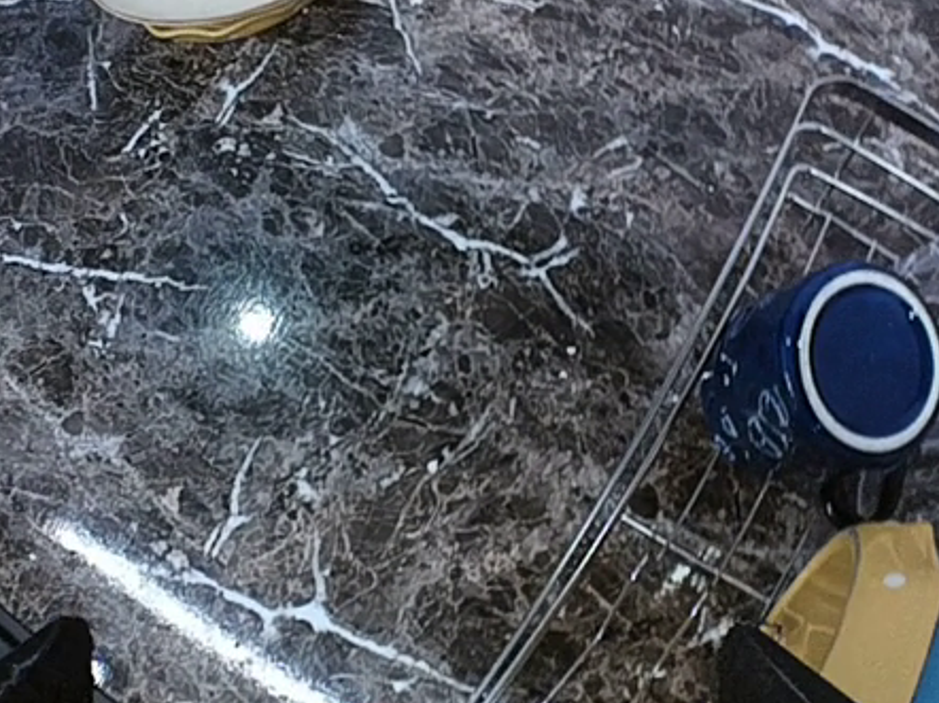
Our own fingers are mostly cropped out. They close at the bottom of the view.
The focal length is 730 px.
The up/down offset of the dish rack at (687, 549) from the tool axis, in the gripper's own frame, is 16.3 cm down.
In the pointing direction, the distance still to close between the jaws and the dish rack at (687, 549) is 18.4 cm.
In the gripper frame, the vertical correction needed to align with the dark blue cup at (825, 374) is 3.7 cm down.
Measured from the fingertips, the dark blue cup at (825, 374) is 21.3 cm away.
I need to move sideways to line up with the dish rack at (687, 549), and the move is 14.1 cm to the right.
